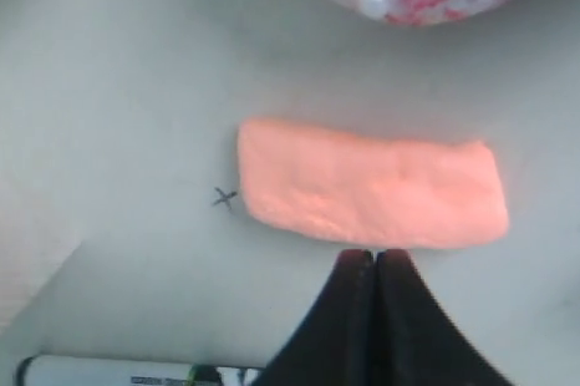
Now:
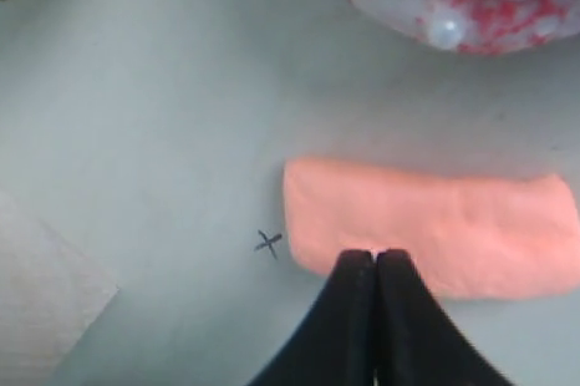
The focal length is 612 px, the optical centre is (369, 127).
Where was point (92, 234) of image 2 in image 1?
[59, 189]
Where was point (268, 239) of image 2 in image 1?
[224, 195]
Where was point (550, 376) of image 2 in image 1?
[476, 324]
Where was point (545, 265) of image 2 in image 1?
[468, 219]
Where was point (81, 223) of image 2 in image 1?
[49, 178]
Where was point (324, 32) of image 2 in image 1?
[278, 5]
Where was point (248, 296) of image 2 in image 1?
[205, 250]
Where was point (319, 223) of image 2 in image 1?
[270, 179]
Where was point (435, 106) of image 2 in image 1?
[376, 75]
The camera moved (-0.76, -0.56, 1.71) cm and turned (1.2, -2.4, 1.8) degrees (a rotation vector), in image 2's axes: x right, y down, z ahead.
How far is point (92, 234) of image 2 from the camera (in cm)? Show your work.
Same point in image 1: (59, 189)
Lens distortion: small
Corrected for the turn = (59, 189) rotated by (-1.2, 2.4, -1.8) degrees = (92, 210)
Disparity in y = 210 − 234 = -24 px
Pixels from centre = 210 − 127 = 83 px
Depth = (focal length × move down − pixels from centre × move ahead) ÷ disparity = (612 × (-0.56) − 83 × 1.71) ÷ (-24) = (-342.72 − 141.93) ÷ (-24) = -484.65 ÷ (-24) = 20.2 cm
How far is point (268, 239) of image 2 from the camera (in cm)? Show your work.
Same point in image 1: (224, 195)
Lens distortion: small
Corrected for the turn = (224, 195) rotated by (-1.2, 2.4, -1.8) degrees = (253, 211)
Disparity in y = 211 − 239 = -28 px
Pixels from centre = 211 − 127 = 84 px
Depth = (focal length × move down − pixels from centre × move ahead) ÷ disparity = (612 × (-0.56) − 84 × 1.71) ÷ (-28) = (-342.72 − 143.64) ÷ (-28) = -486.36 ÷ (-28) = 17.4 cm
